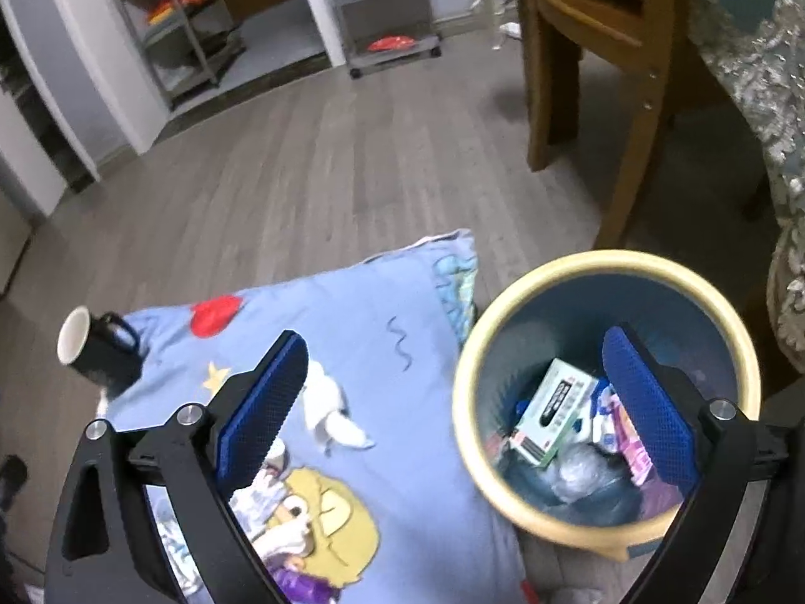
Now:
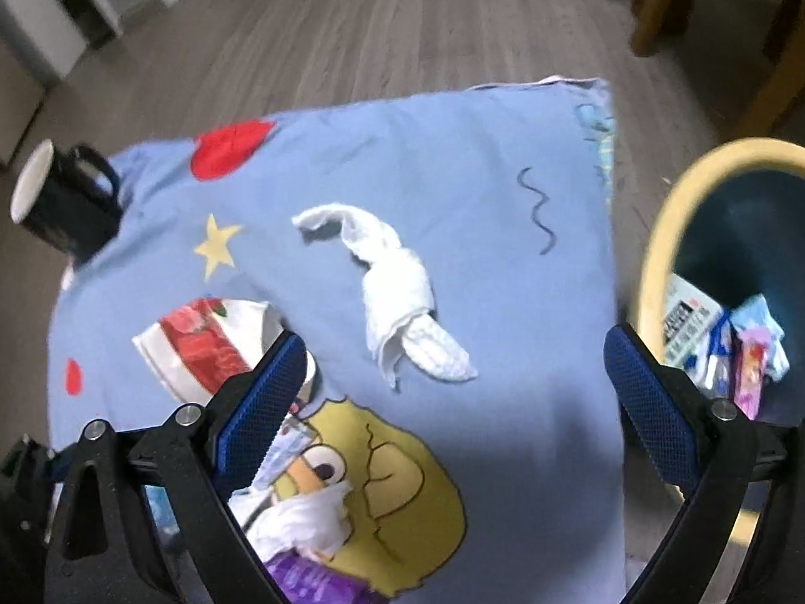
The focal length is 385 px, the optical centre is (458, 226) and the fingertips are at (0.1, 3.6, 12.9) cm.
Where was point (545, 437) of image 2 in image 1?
[415, 480]
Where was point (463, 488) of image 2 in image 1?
[374, 512]
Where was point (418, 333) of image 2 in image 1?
[333, 421]
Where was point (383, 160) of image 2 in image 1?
[312, 321]
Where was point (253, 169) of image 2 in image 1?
[233, 330]
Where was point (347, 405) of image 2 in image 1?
[305, 469]
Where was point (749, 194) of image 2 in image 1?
[578, 295]
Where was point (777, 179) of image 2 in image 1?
[605, 279]
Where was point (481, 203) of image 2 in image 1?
[368, 343]
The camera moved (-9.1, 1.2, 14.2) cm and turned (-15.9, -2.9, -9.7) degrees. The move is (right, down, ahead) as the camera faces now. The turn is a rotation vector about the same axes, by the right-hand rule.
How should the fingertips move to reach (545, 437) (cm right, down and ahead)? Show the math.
Match in image 1: (415, 480)
Lens distortion: too large to triangulate
Estimated depth ≈ 16.9 cm
Right of the camera ≈ 4.4 cm
Down from the camera ≈ 10.6 cm
Offset = (right, down, depth) − fingertips = (4.4, 10.6, 16.9) − (0.1, 3.6, 12.9) = (4.3, 7.0, 4.0) cm
Between the fingers? no
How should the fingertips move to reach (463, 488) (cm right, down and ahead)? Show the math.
Match in image 1: (374, 512)
Lens distortion: too large to triangulate
Estimated depth ≈ 16.3 cm
Right of the camera ≈ 0.2 cm
Down from the camera ≈ 13.4 cm
Offset = (right, down, depth) − fingertips = (0.2, 13.4, 16.3) − (0.1, 3.6, 12.9) = (0.1, 9.8, 3.4) cm
Between the fingers? no
